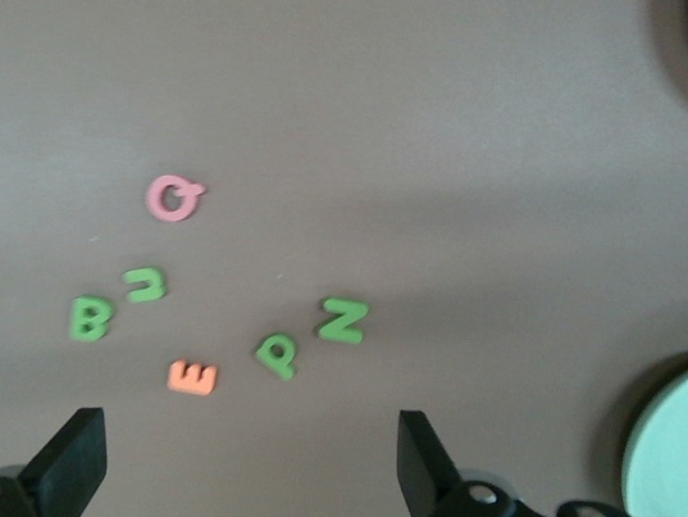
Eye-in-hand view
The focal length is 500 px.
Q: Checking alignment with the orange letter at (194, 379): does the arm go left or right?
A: left
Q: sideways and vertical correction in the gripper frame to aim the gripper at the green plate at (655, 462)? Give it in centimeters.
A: right by 30 centimeters, down by 12 centimeters
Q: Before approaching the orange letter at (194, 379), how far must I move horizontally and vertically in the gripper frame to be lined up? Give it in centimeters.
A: left by 5 centimeters, down by 5 centimeters
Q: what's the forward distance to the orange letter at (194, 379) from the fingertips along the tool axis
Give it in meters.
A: 0.20 meters
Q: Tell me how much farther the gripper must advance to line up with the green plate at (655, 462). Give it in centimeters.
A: 21 centimeters
